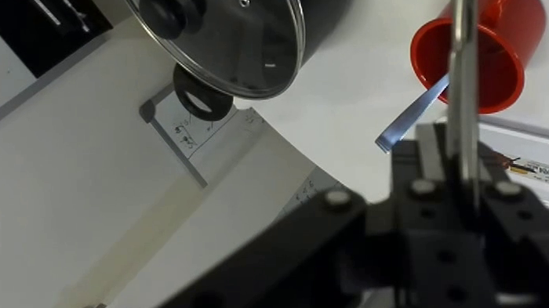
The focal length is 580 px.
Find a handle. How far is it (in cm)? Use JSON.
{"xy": [204, 100], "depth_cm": 64.6}
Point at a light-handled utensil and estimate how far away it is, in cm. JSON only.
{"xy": [427, 99], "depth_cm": 46.9}
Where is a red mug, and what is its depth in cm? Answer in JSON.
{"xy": [510, 9], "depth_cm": 42.6}
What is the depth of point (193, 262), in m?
1.248
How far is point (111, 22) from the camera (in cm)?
131.9
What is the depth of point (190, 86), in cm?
64.4
